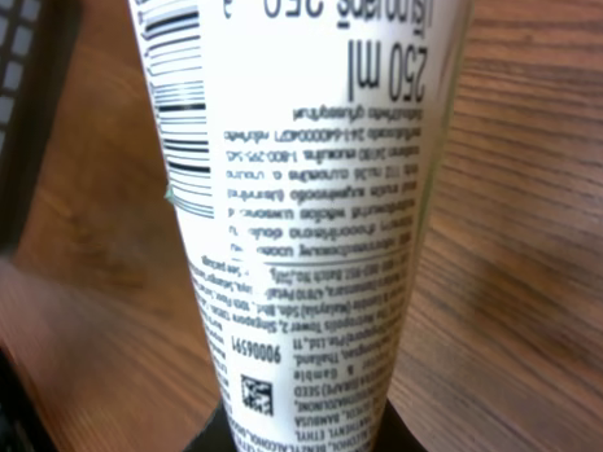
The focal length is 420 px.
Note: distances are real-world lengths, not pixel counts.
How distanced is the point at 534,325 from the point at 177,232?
26.3 centimetres

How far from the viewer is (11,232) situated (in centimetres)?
49.3

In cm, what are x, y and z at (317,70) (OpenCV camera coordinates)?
(0.2, -1.7, 4.6)

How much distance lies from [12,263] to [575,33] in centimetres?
59.1

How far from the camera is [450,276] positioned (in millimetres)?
223

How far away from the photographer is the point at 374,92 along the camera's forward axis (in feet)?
0.158

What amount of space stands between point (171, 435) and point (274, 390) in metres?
0.321

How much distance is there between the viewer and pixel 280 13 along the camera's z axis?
0.045 m

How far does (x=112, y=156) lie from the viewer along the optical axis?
0.411 m

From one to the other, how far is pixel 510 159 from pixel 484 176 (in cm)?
1.5

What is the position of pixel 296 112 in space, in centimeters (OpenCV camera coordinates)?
(-0.1, -1.3, 4.7)

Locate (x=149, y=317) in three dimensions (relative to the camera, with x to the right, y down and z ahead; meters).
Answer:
(-0.128, 0.078, 0.356)

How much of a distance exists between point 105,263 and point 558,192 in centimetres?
37.1

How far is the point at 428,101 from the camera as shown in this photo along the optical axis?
5.3 cm

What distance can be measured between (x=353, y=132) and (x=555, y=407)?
204mm

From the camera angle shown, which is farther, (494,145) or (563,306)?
(494,145)

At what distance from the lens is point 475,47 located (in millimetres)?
228

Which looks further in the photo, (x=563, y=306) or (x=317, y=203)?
(x=563, y=306)

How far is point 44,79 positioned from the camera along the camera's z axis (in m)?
0.459

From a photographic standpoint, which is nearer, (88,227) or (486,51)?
(486,51)

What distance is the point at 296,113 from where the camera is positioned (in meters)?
0.047

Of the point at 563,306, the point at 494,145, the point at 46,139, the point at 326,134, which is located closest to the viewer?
the point at 326,134

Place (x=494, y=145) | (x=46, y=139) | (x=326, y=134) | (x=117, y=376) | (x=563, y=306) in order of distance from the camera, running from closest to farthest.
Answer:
1. (x=326, y=134)
2. (x=563, y=306)
3. (x=494, y=145)
4. (x=117, y=376)
5. (x=46, y=139)
